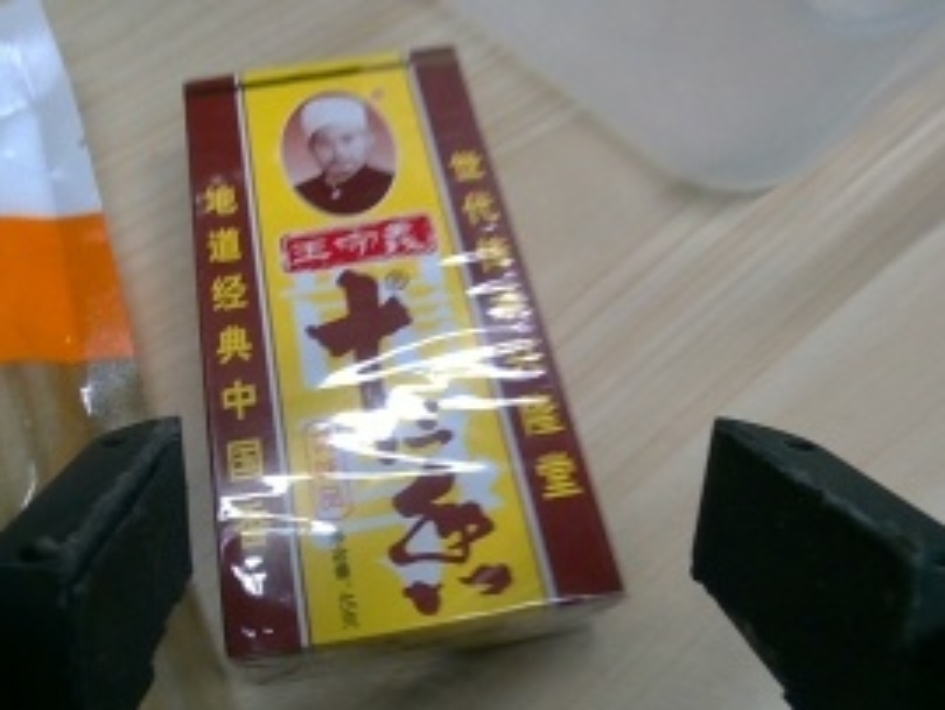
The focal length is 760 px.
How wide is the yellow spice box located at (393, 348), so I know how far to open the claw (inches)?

2.3 inches

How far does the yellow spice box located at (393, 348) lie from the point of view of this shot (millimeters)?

129 millimeters

